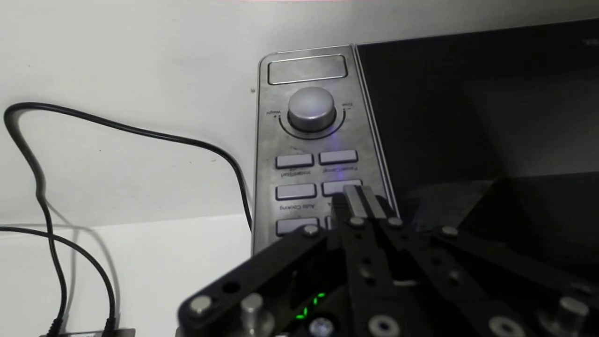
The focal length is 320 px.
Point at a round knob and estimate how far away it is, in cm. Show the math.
Position in the image: (310, 108)
Edge pixels: (288, 109), (335, 109)
Apparent span = 335 - 288 = 47 px
Real span ≈ 3.1 cm
Depth = focal length · real span / apparent span = 320 · 3.1 / 47 = 21.1 cm
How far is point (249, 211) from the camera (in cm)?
49.0
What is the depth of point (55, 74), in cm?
28.6
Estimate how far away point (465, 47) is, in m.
0.24
